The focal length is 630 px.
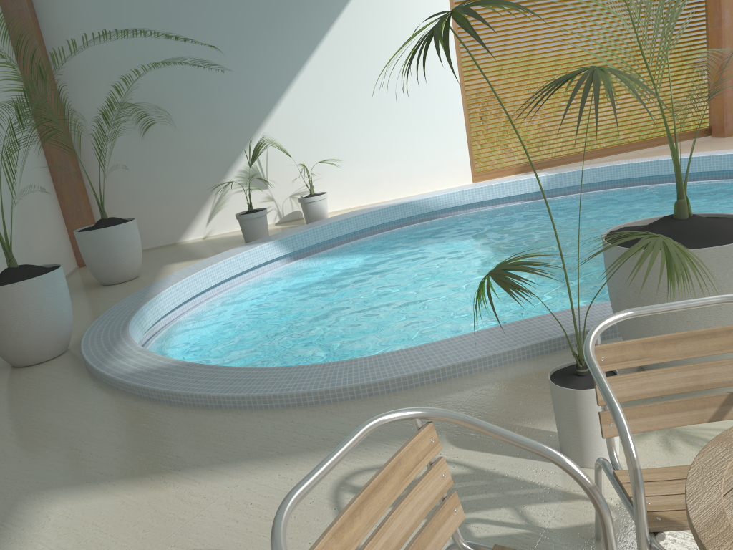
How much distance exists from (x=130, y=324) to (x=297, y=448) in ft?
9.00

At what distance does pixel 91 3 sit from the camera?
8116mm

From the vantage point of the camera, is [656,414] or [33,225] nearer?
[656,414]

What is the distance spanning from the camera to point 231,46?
8.53 metres

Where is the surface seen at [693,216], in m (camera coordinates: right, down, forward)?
(1.41, -0.25, 2.73)

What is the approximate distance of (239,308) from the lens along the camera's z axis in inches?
243

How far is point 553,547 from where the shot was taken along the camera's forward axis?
1966mm

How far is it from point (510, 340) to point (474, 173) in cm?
667

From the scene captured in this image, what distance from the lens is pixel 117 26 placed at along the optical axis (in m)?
8.22

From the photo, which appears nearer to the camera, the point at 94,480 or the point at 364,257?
the point at 94,480

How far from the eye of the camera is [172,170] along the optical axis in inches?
344

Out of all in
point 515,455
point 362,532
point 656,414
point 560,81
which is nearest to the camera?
point 362,532

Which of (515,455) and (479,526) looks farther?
(515,455)

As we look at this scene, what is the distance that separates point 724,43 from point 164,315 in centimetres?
888

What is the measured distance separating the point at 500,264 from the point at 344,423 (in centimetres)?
110

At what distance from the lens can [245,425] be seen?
10.3 ft

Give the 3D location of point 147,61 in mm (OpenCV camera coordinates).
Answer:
(-2897, -2821, 8381)

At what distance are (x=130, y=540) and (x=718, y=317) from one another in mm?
2456

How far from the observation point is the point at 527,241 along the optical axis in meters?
6.75

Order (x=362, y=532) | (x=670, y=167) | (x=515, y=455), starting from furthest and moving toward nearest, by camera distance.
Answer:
(x=670, y=167)
(x=515, y=455)
(x=362, y=532)

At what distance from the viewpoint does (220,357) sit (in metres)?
4.91

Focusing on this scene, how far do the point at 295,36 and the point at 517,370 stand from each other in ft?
22.4

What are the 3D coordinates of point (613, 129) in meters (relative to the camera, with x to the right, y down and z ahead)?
(6.00, -3.53, 15.44)
